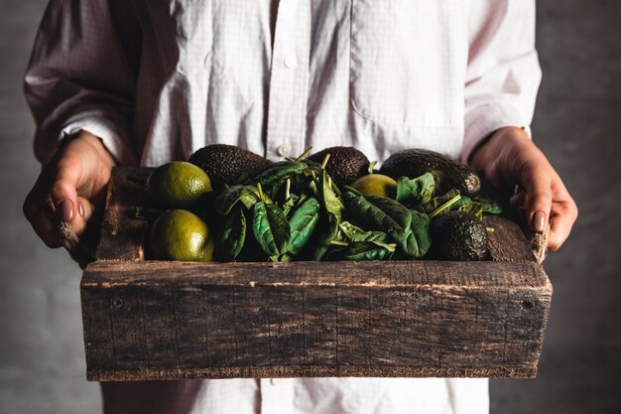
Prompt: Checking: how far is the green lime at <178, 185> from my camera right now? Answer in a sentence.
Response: I'd say 40.4 inches.

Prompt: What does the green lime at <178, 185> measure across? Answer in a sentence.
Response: It's about 2.4 inches across.

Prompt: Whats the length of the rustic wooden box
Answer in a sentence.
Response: I'd guess 15.6 inches.

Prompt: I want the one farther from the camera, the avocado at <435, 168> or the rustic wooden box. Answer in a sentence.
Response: It's the avocado.

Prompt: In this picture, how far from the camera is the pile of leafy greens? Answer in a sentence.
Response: Its depth is about 39.8 inches.

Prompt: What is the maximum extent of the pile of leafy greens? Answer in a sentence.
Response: I'd guess 9.9 inches.

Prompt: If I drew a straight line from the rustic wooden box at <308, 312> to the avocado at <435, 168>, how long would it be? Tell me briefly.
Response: About 9.2 inches, straight-line.

